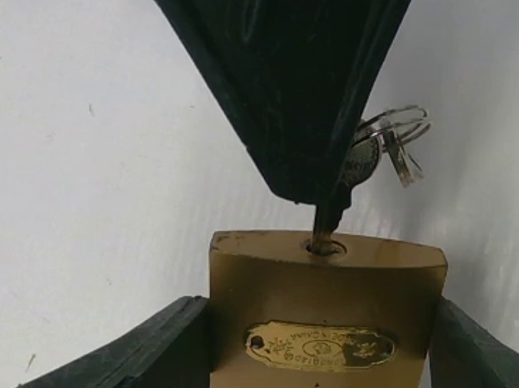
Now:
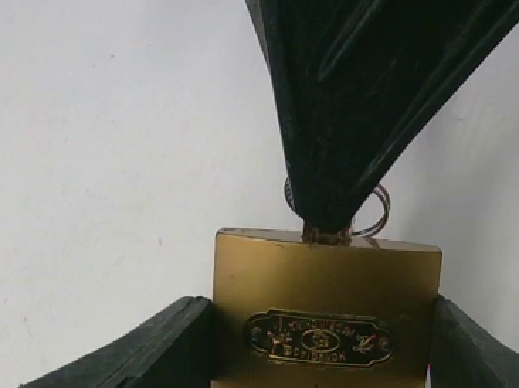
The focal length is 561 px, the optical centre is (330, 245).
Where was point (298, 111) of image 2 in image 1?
moved
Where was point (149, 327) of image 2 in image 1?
on the gripper
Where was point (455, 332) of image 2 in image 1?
on the gripper
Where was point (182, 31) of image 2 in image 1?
out of view
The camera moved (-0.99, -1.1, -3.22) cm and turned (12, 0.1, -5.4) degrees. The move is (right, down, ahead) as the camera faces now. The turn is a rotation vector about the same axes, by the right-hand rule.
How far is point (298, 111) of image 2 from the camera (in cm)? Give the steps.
Match in image 1: it moved, so can't triangulate
Depth ≈ 11.9 cm
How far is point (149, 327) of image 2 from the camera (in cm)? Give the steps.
Match in image 1: it moves with the camera, so can't triangulate
Depth ≈ 11.7 cm
